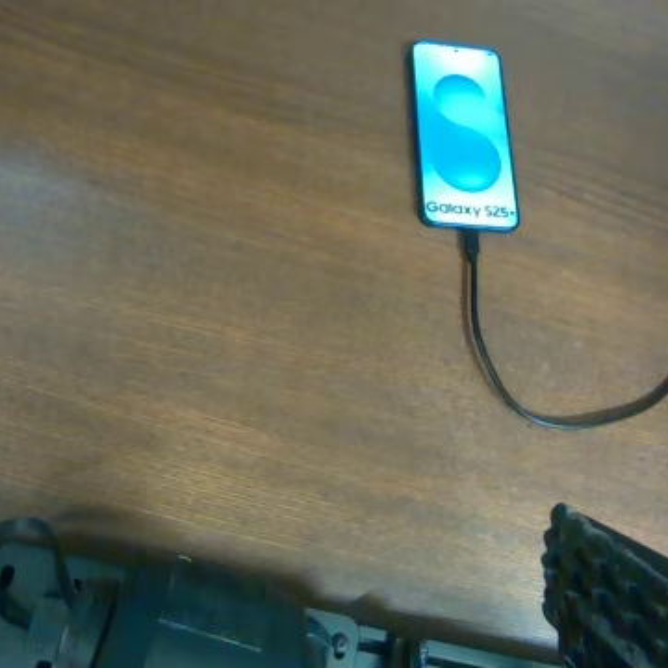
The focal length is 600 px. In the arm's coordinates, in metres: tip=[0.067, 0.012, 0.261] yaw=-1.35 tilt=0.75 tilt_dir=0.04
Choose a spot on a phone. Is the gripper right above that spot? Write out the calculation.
Phone: at (461, 119)
Going straight down, the gripper lands at: (185, 518)
Offset right in the image: about 0.194 m
Offset up in the image: about 0.293 m
Image right, in the arm's axes = (cos(yaw), sin(yaw)) = (cos(-1.35), sin(-1.35)) = (0.219, -0.976)
Image up, in the arm's axes = (-sin(yaw), cos(yaw)) = (0.976, 0.219)
Move = offset right * image right + offset up * image up = 0.194 * (0.219, -0.976) + 0.293 * (0.976, 0.219) = (0.328, -0.125) m
New position = tip + move = (0.067, 0.012) + (0.328, -0.125) = (0.395, -0.113) m
Distance to move = sqrt(0.328^2 + (-0.125)^2) = 0.351 m
Lined up (within 0.02 m)? 0.351 >= 0.02, so no
